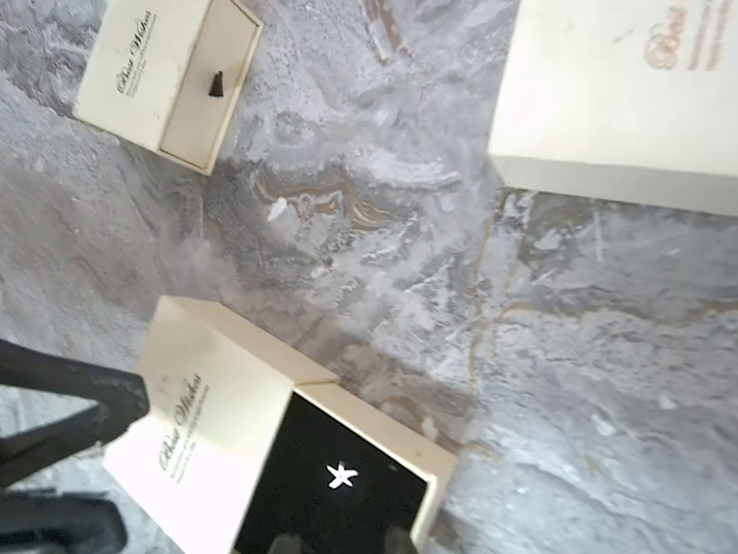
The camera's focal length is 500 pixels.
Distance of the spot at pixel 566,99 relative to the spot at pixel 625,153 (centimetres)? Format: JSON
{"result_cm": 2}

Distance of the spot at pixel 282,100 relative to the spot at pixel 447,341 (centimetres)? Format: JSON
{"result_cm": 14}

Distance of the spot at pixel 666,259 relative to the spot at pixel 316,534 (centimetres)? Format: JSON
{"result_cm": 15}

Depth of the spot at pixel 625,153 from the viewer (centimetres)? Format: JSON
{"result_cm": 14}

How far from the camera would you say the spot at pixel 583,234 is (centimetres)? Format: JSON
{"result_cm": 18}

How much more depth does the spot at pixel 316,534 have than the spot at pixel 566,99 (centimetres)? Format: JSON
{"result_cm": 3}

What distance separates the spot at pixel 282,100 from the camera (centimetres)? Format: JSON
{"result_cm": 25}

